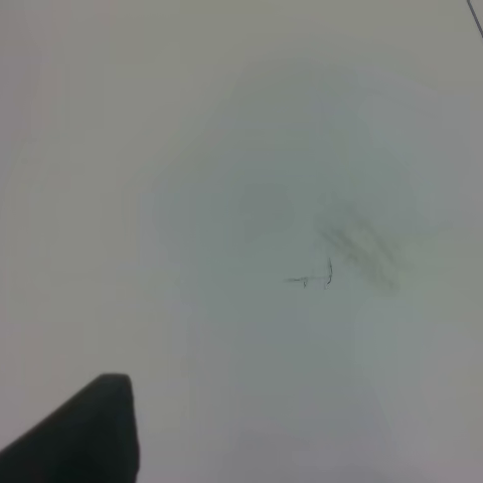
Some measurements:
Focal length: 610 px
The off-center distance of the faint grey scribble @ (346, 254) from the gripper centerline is 2.0 cm right.
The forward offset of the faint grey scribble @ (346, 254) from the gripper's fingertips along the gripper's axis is 27.0 cm.
